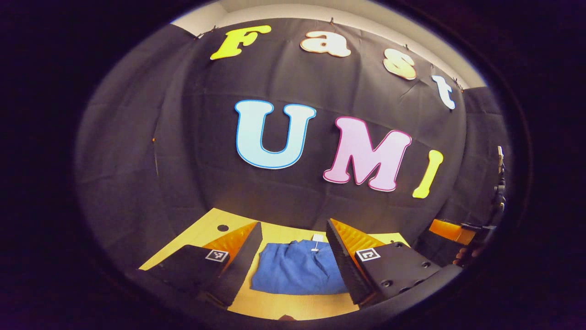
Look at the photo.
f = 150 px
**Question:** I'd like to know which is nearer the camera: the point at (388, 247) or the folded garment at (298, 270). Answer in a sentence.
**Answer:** For the point at (388, 247) versus the folded garment at (298, 270), closer to the camera is the point at (388, 247).

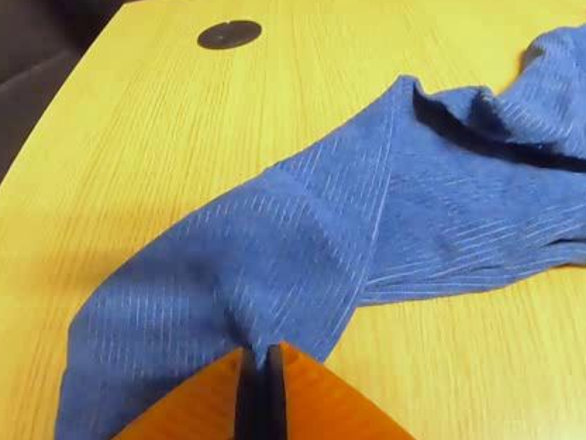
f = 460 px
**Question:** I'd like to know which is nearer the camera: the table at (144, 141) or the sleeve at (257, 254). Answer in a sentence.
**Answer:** For the table at (144, 141) versus the sleeve at (257, 254), closer to the camera is the sleeve.

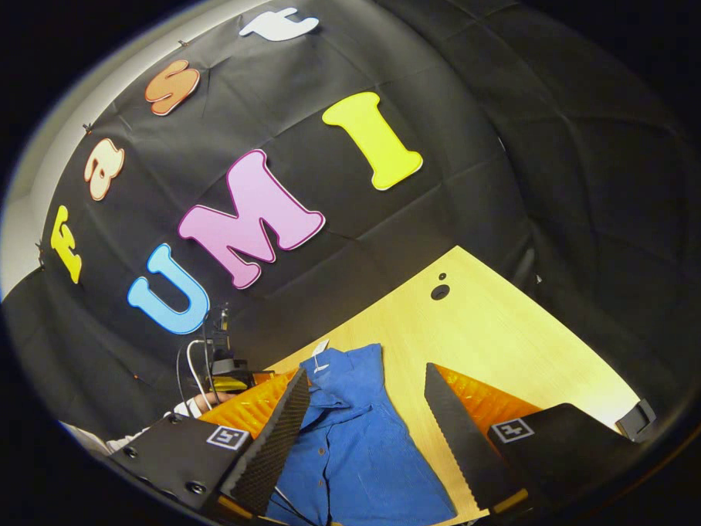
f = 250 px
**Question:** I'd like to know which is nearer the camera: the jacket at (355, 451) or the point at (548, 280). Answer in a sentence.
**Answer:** For the jacket at (355, 451) versus the point at (548, 280), closer to the camera is the jacket at (355, 451).

